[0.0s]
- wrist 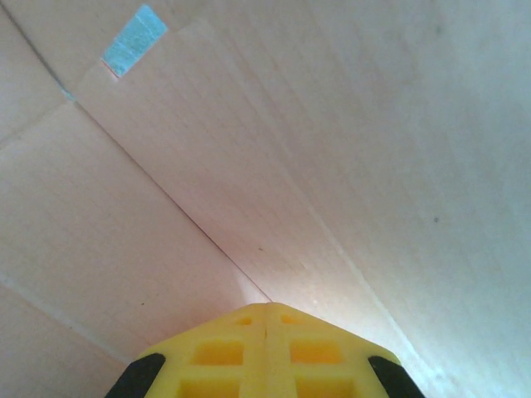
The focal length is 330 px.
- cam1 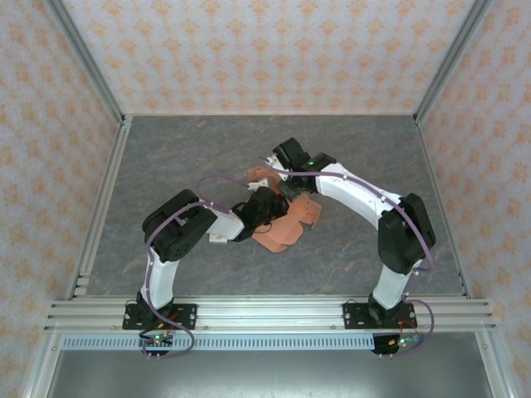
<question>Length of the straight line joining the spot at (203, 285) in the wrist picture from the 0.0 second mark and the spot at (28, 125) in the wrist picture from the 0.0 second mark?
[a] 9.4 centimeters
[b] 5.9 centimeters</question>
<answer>[b] 5.9 centimeters</answer>
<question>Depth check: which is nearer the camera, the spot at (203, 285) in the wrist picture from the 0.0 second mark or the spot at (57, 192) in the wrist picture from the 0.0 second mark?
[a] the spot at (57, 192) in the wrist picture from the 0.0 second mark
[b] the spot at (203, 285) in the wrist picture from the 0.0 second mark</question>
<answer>[a] the spot at (57, 192) in the wrist picture from the 0.0 second mark</answer>
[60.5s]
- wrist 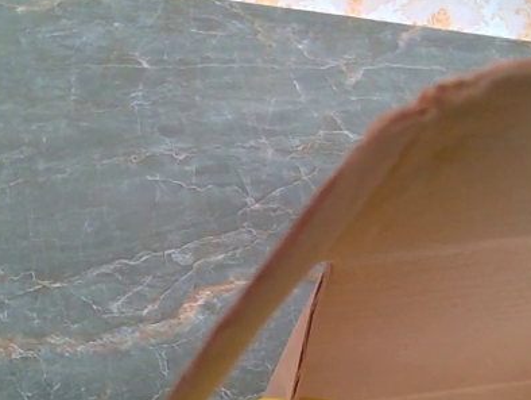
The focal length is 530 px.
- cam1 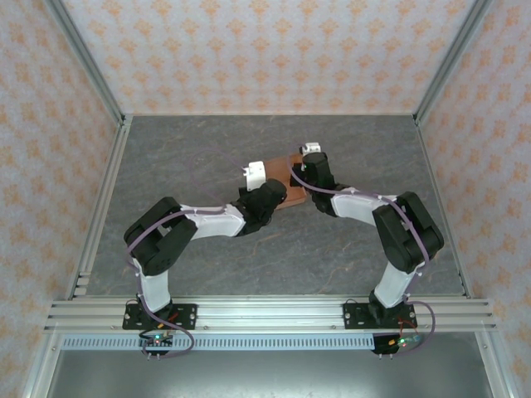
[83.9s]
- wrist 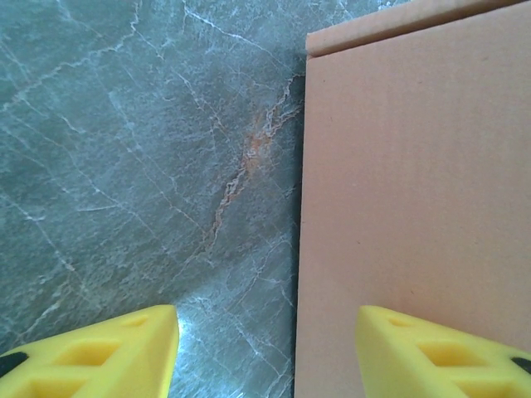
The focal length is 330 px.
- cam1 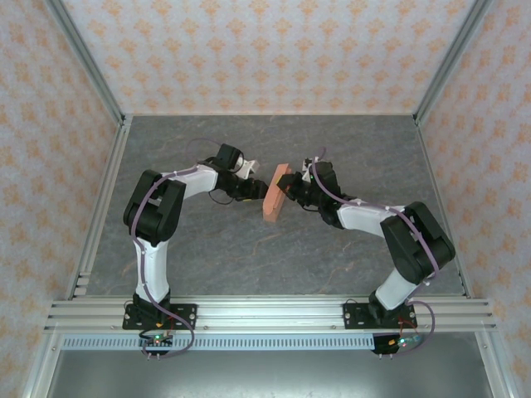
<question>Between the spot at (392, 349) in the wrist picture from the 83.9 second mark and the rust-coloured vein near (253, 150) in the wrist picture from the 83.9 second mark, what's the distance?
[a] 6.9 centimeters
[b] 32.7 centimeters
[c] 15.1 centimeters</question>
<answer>[a] 6.9 centimeters</answer>
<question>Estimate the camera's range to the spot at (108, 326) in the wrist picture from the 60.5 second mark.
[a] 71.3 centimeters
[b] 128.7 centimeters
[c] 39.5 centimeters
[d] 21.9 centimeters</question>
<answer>[d] 21.9 centimeters</answer>
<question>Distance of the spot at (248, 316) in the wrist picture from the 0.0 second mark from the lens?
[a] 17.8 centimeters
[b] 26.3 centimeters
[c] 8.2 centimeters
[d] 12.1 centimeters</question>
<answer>[c] 8.2 centimeters</answer>
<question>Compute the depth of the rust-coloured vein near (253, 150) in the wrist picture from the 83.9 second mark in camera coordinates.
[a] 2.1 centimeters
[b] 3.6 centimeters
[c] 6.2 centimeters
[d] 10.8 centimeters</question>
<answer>[d] 10.8 centimeters</answer>
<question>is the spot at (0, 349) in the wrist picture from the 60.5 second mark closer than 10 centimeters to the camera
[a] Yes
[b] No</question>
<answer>[b] No</answer>
